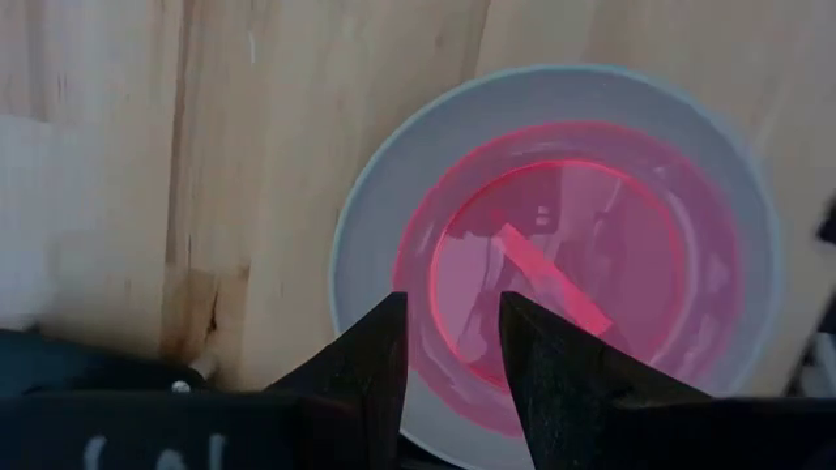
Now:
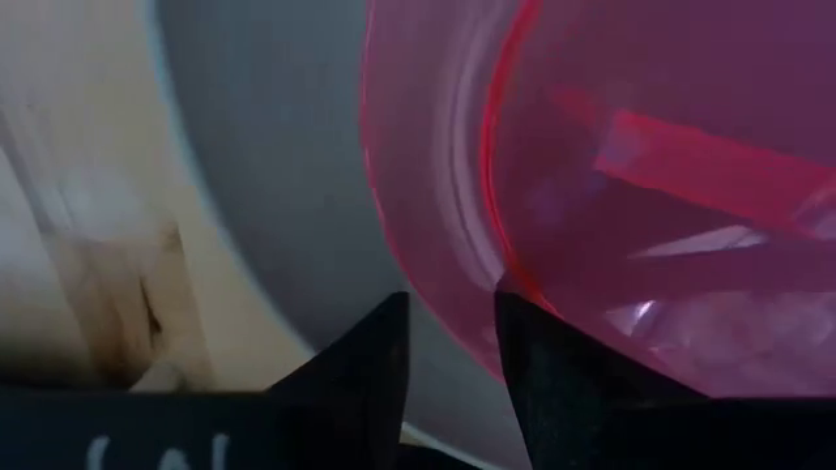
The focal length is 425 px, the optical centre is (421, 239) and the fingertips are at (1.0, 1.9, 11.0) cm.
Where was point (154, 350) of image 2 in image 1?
[206, 343]
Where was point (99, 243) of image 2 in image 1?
[200, 271]
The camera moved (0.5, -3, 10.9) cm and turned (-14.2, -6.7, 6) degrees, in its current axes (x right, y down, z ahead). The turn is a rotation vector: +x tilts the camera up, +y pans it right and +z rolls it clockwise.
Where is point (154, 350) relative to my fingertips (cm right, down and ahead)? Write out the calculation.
Match in image 1: (206, 343)
Lens distortion: small
With the camera's turn undone = (206, 343) rotated by (14.2, 6.7, -6) degrees = (277, 251)
Disparity in x = 277 − 154 = 123 px
Pixels from centre = 277 − 421 = -144 px
Depth = (focal length × move right − pixels from centre × move ahead) ÷ disparity = (425 × 0.5 − (-144) × 10.9) ÷ 123 = (212.5 − (-1569.6)) ÷ 123 = 1782.1 ÷ 123 = 14.5 cm
Right of the camera = (x − centre x) × depth ÷ focal length = (154 − 421) × 14.5 ÷ 425 = -9.1 cm
Down from the camera = (y − centre y) × depth ÷ focal length = (350 − 239) × 14.5 ÷ 425 = 3.8 cm
From the fingertips = (right, down, depth) − fingertips = (-9.1, 3.8, 14.5) − (1.0, 1.9, 11.0) = (-10.1, 1.9, 3.5) cm
Between the fingers? no
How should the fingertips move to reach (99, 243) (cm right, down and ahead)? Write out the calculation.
Match in image 1: (200, 271)
Lens distortion: small
With the camera's turn undone = (200, 271) rotated by (14.2, 6.7, -6) degrees = (258, 186)
Disparity in x = 258 − 99 = 159 px
Pixels from centre = 258 − 421 = -163 px
Depth = (focal length × move right − pixels from centre × move ahead) ÷ disparity = (425 × 0.5 − (-163) × 10.9) ÷ 159 = (212.5 − (-1776.7)) ÷ 159 = 1989.2 ÷ 159 = 12.5 cm
Right of the camera = (x − centre x) × depth ÷ focal length = (99 − 421) × 12.5 ÷ 425 = -9.5 cm
Down from the camera = (y − centre y) × depth ÷ focal length = (243 − 239) × 12.5 ÷ 425 = 0.1 cm
From the fingertips = (right, down, depth) − fingertips = (-9.5, 0.1, 12.5) − (1.0, 1.9, 11.0) = (-10.5, -1.8, 1.5) cm
Between the fingers? no
